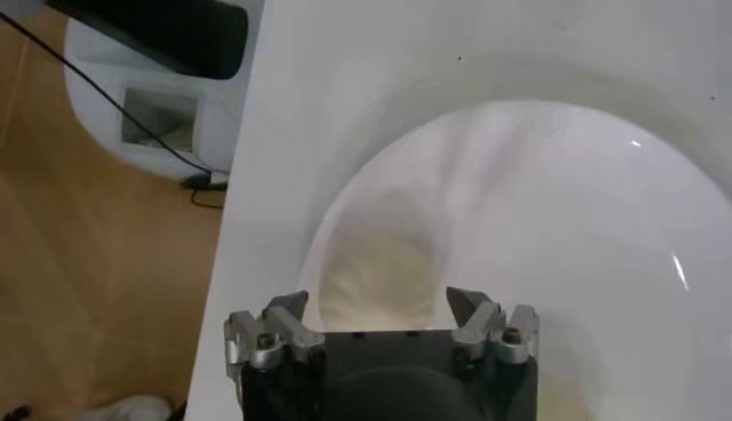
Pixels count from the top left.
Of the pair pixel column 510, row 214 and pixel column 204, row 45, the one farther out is pixel column 204, row 45.
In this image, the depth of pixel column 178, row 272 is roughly one thousand seventy-eight millimetres.
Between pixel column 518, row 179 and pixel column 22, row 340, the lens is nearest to pixel column 518, row 179.
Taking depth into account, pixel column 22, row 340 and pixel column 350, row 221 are one thousand three hundred twenty-five millimetres apart.
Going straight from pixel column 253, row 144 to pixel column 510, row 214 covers two hundred three millimetres.
